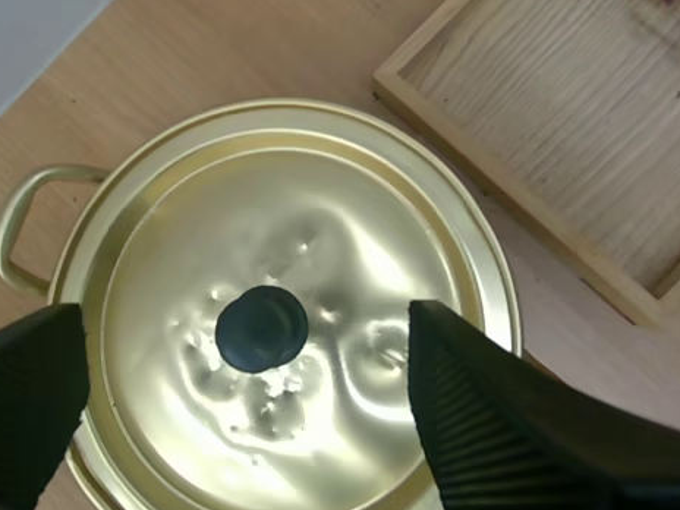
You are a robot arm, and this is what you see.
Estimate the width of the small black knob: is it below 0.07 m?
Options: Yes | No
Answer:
Yes
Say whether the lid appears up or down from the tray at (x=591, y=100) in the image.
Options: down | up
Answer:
down
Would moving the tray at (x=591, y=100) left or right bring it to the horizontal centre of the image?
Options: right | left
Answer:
left
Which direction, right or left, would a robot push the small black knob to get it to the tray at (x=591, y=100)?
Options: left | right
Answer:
right
